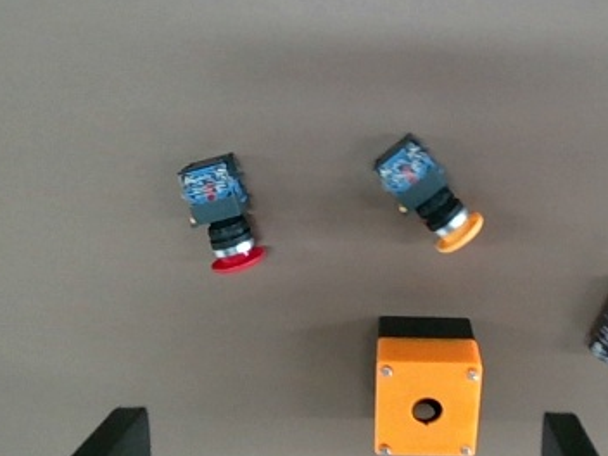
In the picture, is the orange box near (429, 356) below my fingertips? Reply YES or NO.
NO

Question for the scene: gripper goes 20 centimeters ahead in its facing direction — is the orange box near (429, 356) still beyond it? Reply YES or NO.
YES

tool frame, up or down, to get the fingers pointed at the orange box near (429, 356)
down

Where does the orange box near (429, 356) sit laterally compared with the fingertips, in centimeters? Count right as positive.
4

